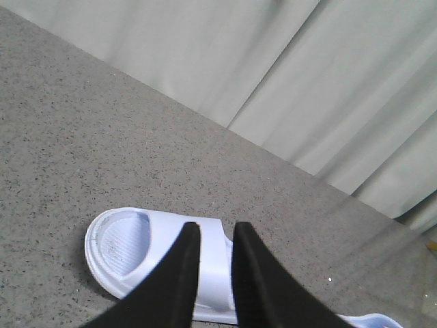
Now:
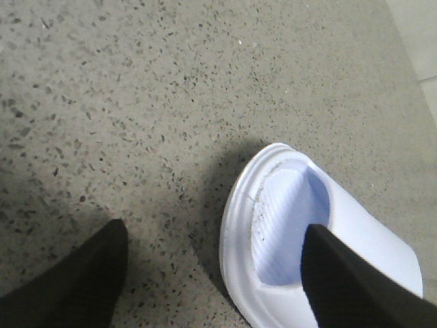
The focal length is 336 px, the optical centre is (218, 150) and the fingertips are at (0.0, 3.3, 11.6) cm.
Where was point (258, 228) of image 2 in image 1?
[114, 254]
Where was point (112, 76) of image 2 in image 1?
out of view
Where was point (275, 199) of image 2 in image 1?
[122, 237]
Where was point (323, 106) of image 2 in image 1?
[148, 177]
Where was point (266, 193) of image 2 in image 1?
[111, 236]
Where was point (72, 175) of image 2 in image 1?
out of view
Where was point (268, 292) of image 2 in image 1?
[127, 278]
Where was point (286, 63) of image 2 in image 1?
[106, 168]
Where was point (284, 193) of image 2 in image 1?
[128, 231]
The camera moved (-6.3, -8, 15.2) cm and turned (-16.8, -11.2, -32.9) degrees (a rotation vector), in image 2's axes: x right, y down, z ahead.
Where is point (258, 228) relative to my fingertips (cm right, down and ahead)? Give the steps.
Same point in image 1: (114, 254)
Lens distortion: small
Corrected for the turn = (114, 254) rotated by (16.8, 11.2, 32.9) degrees = (171, 105)
Disparity in y = 105 − 228 = -123 px
Pixels from centre = 105 − 150 = -45 px
Depth = (focal length × move down − pixels from centre × move ahead) ÷ disparity = (336 × (-8) − (-45) × 15.2) ÷ (-123) = (-2688 − (-684)) ÷ (-123) = -2004 ÷ (-123) = 16.3 cm
Right of the camera = (x − centre x) × depth ÷ focal length = (258 − 218) × 16.3 ÷ 336 = 1.9 cm
Down from the camera = (y − centre y) × depth ÷ focal length = (228 − 150) × 16.3 ÷ 336 = 3.8 cm
Offset = (right, down, depth) − fingertips = (1.9, 3.8, 16.3) − (0.0, 3.3, 11.6) = (1.9, 0.5, 4.7) cm
Between the fingers? no
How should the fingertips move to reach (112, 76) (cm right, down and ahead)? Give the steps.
Same point in image 1: out of view, so can't triangulate
Depth by eye ≈ 14.1 cm
Right of the camera = (x − centre x) × depth ÷ focal length = (112 − 218) × 14.1 ÷ 336 = -4.4 cm
Down from the camera = (y − centre y) × depth ÷ focal length = (76 − 150) × 14.1 ÷ 336 = -3.1 cm
Offset = (right, down, depth) − fingertips = (-4.4, -3.1, 14.1) − (0.0, 3.3, 11.6) = (-4.4, -6.4, 2.5) cm
Between the fingers? no
